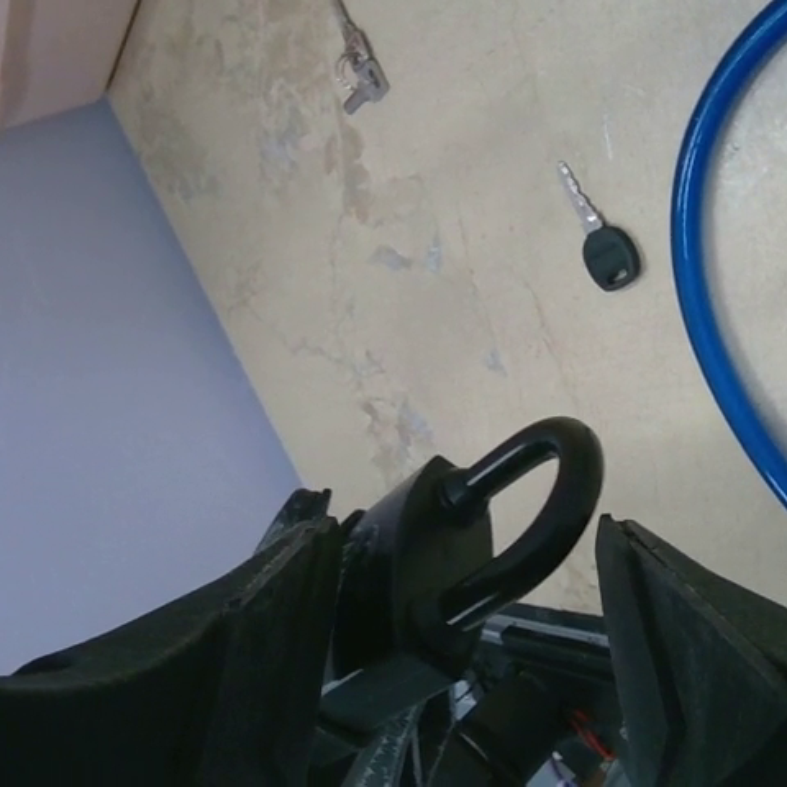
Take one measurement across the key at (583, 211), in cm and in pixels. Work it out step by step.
True size: about 6.3 cm
Opposite edges: (557, 168), (627, 285)
Size in pixels = sqrt((627 - 557)^2 + (285 - 168)^2) = 136 px
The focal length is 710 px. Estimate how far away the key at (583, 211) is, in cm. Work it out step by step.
Distance from the camera = focal length * true size / size in pixels = 710 * 6.3 / 136 = 32.9 cm
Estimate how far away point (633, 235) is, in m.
0.317
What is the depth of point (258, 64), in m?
0.452
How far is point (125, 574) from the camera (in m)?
0.623
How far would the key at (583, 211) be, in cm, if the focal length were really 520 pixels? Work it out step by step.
Distance from the camera = focal length * true size / size in pixels = 520 * 6.3 / 136 = 24.1 cm
